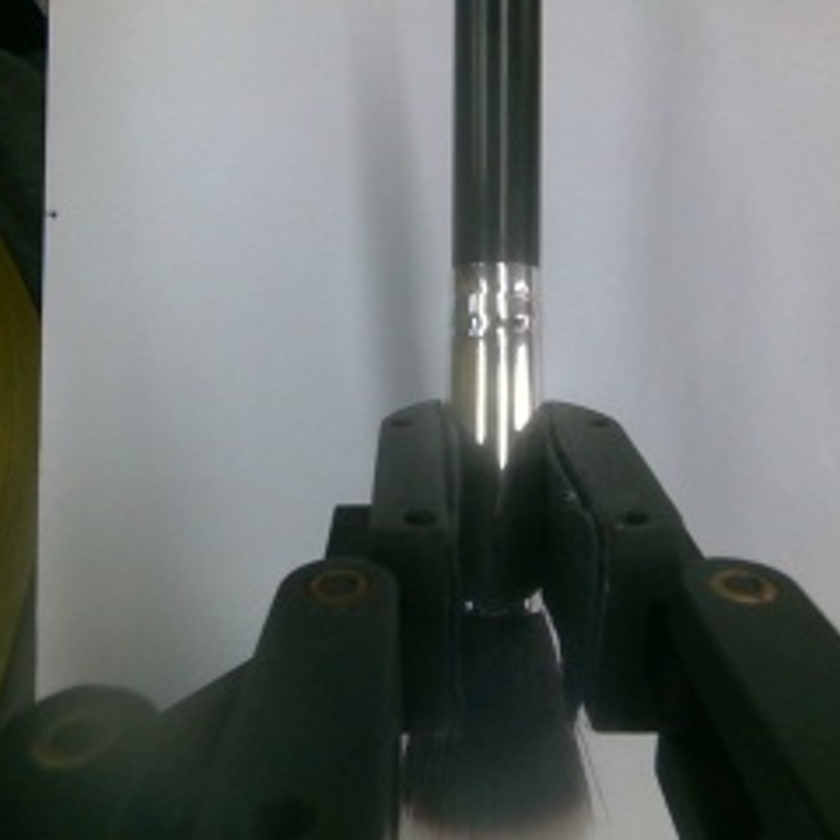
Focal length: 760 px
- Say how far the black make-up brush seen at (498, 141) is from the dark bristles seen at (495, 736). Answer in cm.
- Roughly 6.4 centimetres.
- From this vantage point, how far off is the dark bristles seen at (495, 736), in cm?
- Roughly 8.0 centimetres.
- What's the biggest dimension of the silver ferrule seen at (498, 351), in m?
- Roughly 0.021 metres.
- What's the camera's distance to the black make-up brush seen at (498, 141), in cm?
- Roughly 8.3 centimetres.
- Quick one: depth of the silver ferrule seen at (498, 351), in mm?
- Roughly 84 millimetres.
